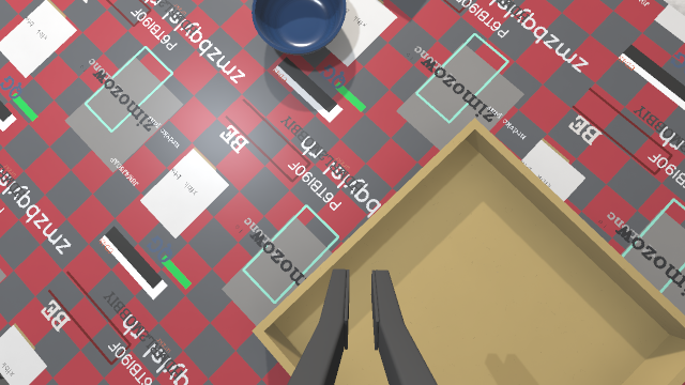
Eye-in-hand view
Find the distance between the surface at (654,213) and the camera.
Its depth is about 11.9 in.
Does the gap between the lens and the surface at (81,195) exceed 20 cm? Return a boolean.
true
